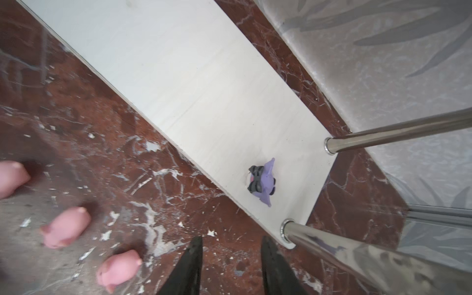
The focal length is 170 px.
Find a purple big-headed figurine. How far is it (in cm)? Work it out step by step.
Location: (261, 187)
Endpoints: (250, 181), (275, 182)
Span in the image = √((275 - 250)² + (182 - 181)²) = 25 px
Physical span ≈ 3.3 cm
Depth = focal length · physical span / span in the image = 170 · 3.3 / 25 = 22.4 cm
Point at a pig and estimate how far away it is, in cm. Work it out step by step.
Location: (67, 225)
Endpoints: (57, 216), (74, 240)
Span in the image = √((74 - 57)² + (240 - 216)²) = 29 px
Physical span ≈ 3.2 cm
Depth = focal length · physical span / span in the image = 170 · 3.2 / 29 = 18.8 cm
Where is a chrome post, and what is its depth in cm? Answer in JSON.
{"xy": [348, 141], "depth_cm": 26.1}
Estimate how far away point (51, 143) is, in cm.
21.5
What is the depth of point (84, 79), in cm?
23.9
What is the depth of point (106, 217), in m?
0.223
